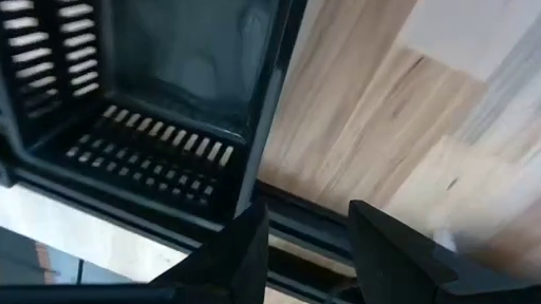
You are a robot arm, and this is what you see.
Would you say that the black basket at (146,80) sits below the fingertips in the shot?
no
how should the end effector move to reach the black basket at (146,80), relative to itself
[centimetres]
left by 8.1, up by 3.1, forward by 9.2
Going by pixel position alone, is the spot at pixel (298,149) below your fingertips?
no
